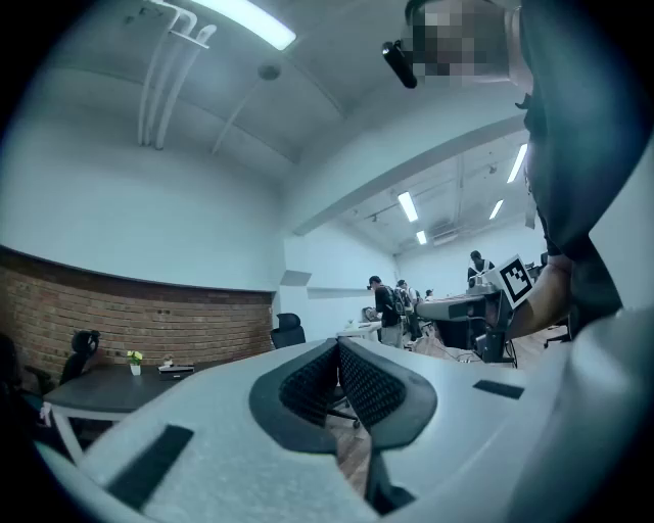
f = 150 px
Of pixel (393, 149) and pixel (308, 290), which is a longer way from the camera?
Answer:
Pixel (308, 290)
Of pixel (276, 197) and pixel (221, 241), which is a longer way from the camera?
Answer:
Pixel (276, 197)
Of pixel (410, 319) and pixel (196, 219), which is a longer way from the camera?
Answer:
Pixel (410, 319)
Based on this photo, what's the distance between pixel (308, 290) and pixel (355, 315) (meters)?
Answer:
1.4m
Camera distance of pixel (355, 315) (meters)?
Answer:
3.1m
Measure the straight-line distance from pixel (196, 219) to pixel (393, 149). Use meters.
Answer:
2.0m
